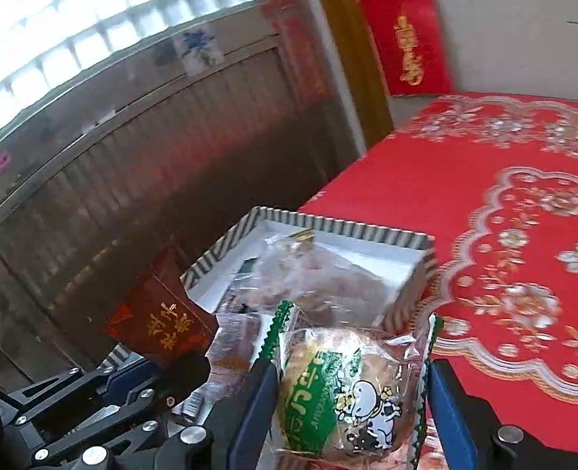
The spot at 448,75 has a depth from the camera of 63.0 centimeters.
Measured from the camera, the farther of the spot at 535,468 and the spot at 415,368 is the spot at 415,368.
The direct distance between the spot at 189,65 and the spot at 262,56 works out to 15.6 centimeters.
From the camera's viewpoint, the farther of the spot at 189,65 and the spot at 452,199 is the spot at 189,65.
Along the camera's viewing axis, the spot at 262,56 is 61.4 centimeters out.
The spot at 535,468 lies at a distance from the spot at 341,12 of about 80.9 centimeters.
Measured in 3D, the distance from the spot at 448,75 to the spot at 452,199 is 42.9 centimeters.
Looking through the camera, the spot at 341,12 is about 65.5 centimeters away.
